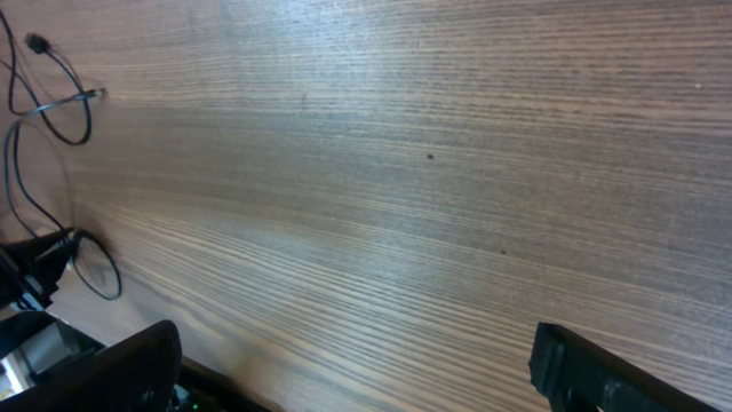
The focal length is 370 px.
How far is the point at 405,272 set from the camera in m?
0.272

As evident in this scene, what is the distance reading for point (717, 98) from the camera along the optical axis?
160mm

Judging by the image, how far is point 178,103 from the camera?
32.6cm

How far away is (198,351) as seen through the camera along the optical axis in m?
0.473

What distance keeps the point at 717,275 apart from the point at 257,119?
0.295 metres

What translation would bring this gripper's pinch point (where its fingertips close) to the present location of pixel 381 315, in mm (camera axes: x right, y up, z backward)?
(15, -54, -203)

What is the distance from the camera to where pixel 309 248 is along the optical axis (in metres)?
0.310

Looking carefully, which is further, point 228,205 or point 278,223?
point 228,205

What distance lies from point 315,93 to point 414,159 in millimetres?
83

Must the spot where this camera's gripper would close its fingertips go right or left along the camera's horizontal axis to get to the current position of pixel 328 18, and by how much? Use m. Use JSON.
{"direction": "left", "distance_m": 0.021}

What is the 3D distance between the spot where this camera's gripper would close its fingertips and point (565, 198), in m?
0.160

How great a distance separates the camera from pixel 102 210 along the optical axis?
1.514 feet

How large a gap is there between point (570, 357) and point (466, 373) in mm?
219

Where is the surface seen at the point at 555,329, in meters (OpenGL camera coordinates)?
(0.047, -0.030, -0.089)

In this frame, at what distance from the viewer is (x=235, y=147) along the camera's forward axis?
0.311 m

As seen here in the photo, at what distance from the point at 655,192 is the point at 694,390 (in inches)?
4.69

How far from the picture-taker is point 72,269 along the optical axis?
0.580 meters

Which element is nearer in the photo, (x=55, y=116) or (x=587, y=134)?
(x=587, y=134)

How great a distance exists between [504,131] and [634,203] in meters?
0.074

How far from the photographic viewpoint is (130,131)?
0.373 meters

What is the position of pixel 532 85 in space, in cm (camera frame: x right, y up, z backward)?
(8.8, 6.2, -19.1)

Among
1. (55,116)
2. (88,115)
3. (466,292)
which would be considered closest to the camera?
(466,292)

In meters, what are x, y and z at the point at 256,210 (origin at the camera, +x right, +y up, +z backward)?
(-0.092, -0.005, -0.324)

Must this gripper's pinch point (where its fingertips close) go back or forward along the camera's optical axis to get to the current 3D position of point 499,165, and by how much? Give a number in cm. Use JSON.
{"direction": "forward", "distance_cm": 11.9}

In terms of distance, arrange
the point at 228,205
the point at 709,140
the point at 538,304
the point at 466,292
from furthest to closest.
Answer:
the point at 228,205
the point at 466,292
the point at 538,304
the point at 709,140

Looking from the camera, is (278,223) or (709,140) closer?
(709,140)

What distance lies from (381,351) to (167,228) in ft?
0.872
